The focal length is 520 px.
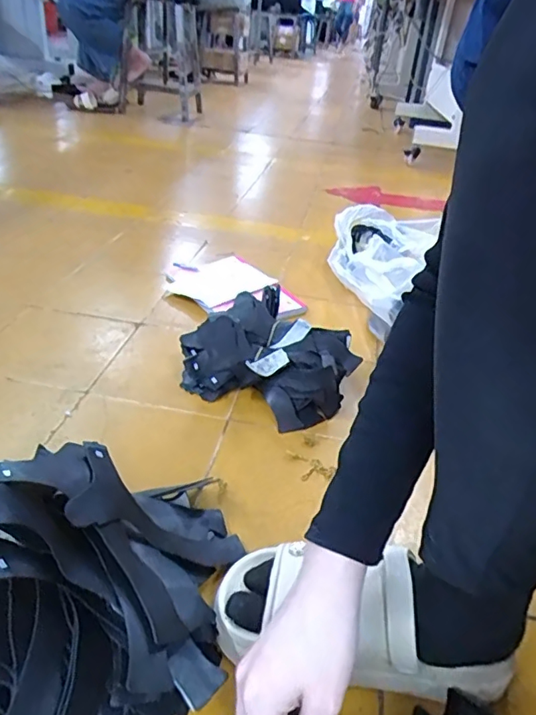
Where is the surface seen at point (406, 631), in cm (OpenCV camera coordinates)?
(10.2, 20.1, 38.4)

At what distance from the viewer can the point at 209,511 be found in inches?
21.95

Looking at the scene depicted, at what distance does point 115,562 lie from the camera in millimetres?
402

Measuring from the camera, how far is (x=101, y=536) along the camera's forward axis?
408 mm

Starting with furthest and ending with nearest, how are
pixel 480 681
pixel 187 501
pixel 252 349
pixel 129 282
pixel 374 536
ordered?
pixel 129 282, pixel 252 349, pixel 187 501, pixel 480 681, pixel 374 536

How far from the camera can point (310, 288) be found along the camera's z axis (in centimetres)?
104.3

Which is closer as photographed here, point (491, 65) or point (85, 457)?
point (491, 65)

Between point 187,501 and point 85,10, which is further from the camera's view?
point 85,10

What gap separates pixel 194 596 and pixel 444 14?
2639 mm

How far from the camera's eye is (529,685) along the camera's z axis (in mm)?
441

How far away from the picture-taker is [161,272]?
3.361 ft

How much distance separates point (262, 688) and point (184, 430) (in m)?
0.391

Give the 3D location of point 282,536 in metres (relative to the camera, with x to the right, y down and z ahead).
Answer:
(0.015, 0.185, 0.543)

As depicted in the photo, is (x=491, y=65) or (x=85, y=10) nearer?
(x=491, y=65)

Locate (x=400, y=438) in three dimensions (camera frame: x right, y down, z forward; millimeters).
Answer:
(93, 56, 367)

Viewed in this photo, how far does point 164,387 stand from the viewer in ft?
2.441

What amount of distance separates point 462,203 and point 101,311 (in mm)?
759

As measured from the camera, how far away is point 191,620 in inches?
15.98

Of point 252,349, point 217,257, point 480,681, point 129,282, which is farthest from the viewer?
point 217,257

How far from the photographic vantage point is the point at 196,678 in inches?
14.94

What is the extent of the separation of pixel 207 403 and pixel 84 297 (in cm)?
37.9

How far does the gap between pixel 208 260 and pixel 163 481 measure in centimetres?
62.0

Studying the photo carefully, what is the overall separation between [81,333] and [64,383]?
0.420 feet
